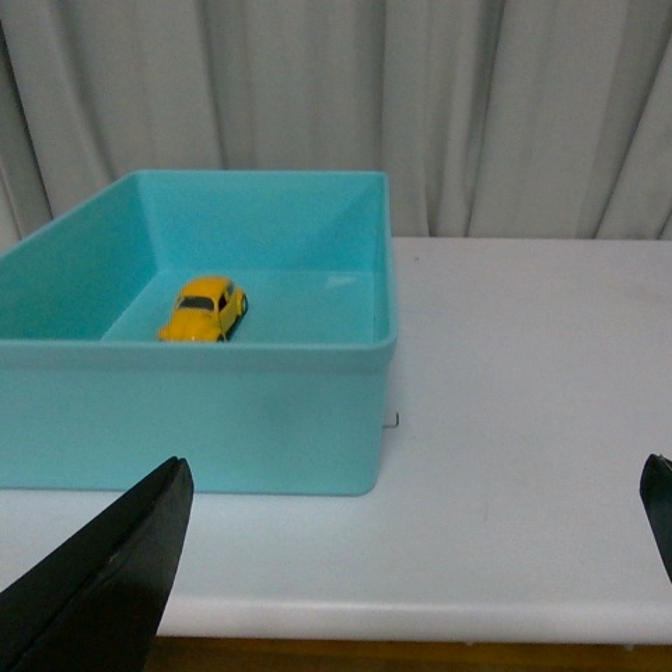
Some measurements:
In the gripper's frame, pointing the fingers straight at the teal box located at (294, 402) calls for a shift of 4.0 centimeters left and 9.7 centimeters down.
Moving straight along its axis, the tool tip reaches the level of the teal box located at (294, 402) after 15.1 centimeters.
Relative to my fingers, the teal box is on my left.
